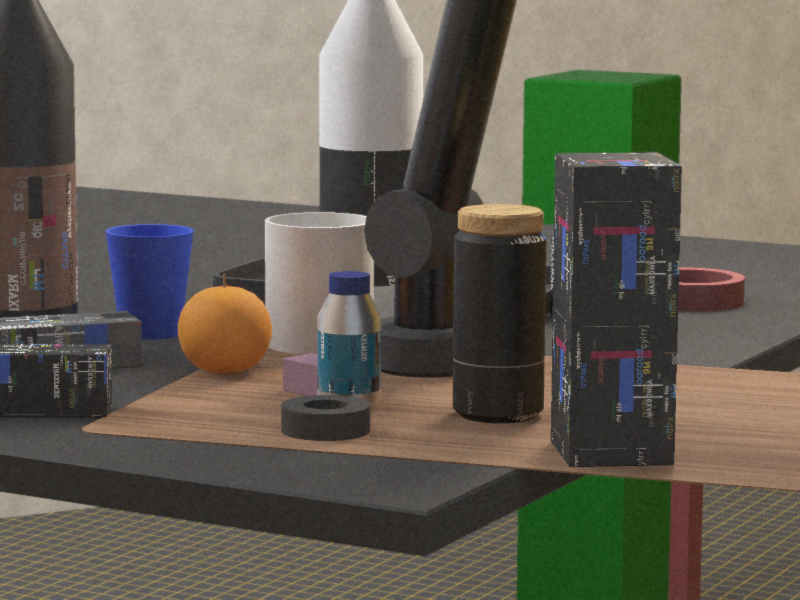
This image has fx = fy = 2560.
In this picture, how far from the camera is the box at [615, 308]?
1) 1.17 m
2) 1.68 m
2

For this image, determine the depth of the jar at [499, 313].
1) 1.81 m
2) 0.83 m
1

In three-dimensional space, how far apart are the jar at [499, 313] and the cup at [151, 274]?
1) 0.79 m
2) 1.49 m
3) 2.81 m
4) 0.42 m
4

